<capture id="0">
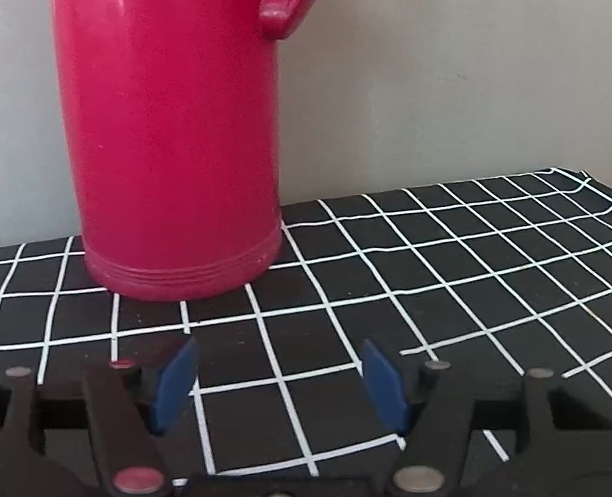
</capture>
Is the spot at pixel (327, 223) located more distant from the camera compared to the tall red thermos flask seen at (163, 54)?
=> Yep
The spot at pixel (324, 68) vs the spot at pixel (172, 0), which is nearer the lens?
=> The spot at pixel (172, 0)
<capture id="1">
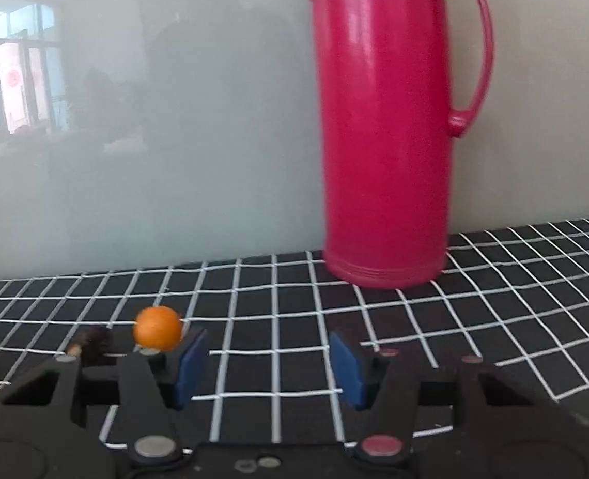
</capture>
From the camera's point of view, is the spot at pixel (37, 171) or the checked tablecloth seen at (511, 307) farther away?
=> The spot at pixel (37, 171)
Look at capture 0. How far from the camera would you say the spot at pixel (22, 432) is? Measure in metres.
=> 0.065 meters
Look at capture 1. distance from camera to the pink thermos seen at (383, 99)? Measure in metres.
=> 0.301 meters
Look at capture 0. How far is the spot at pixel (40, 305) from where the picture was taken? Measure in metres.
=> 0.248 meters
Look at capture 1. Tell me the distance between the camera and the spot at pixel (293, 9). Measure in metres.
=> 0.363 meters
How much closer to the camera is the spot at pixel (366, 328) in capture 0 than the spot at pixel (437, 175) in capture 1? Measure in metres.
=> 0.081 meters
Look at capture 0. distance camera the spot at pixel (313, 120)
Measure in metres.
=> 0.371 meters
